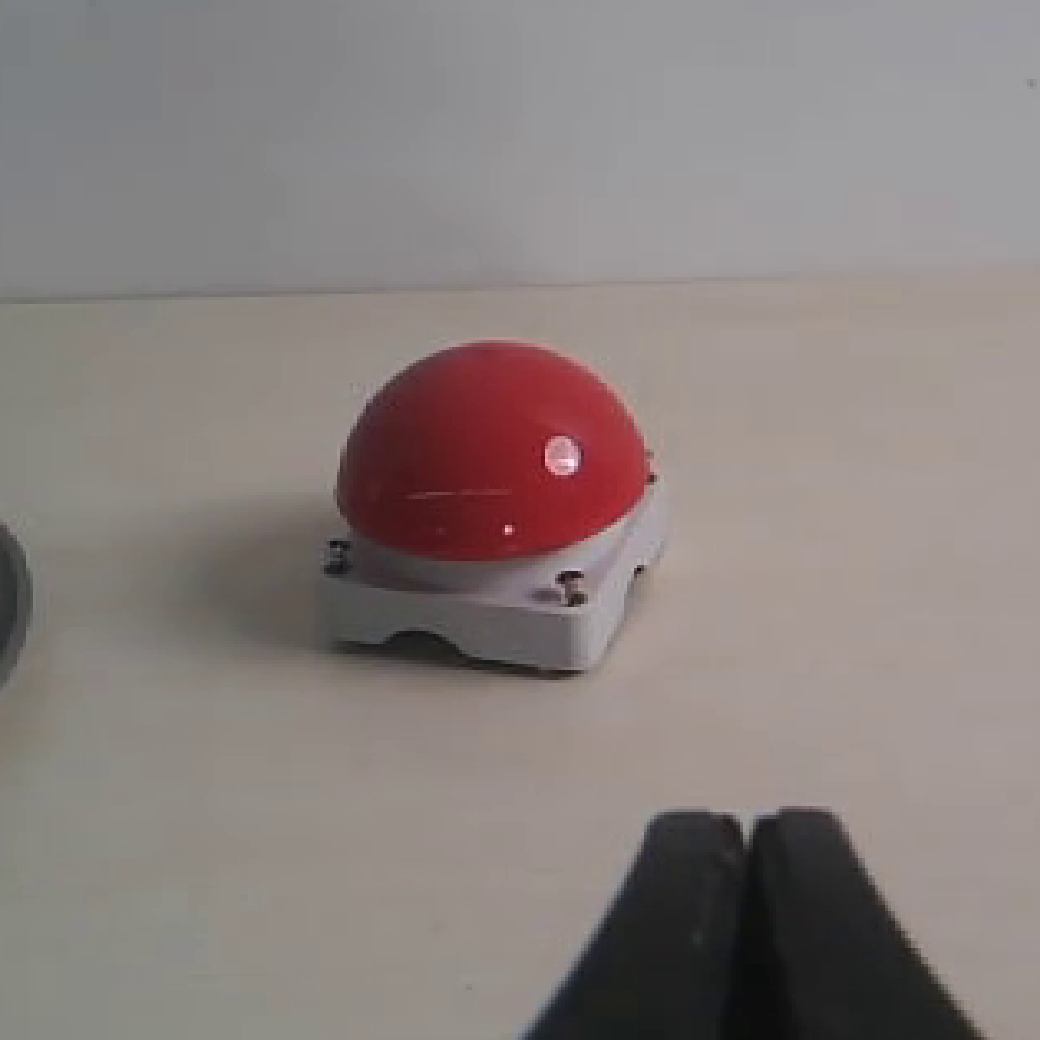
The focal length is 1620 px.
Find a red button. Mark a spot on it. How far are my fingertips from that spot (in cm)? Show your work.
Where the fingertips would meet: at (757, 936), depth: about 12.0 cm
Red button: at (496, 450), depth: about 44.4 cm
Ahead = object depth - fingertip depth = 44.4 - 12.0 = 32.4 cm
Right of the fingertips: about -6.7 cm
Down from the fingertips: about -4.2 cm
Total distance = sqrt(ahead^2 + right^2 + down^2) = sqrt(32.4^2 + (-6.7)^2 + (-4.2)^2) = 33.4 cm
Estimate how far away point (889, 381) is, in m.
0.603
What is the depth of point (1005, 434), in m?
0.565
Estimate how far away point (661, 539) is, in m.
0.514
